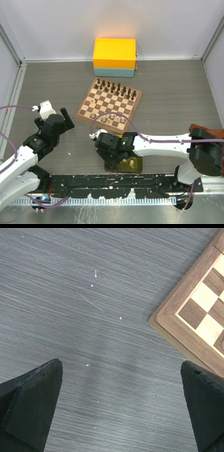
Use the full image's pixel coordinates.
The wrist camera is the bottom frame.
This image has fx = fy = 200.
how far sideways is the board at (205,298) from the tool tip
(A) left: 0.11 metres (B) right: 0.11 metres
B
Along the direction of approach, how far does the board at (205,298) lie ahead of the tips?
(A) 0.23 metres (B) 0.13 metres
B
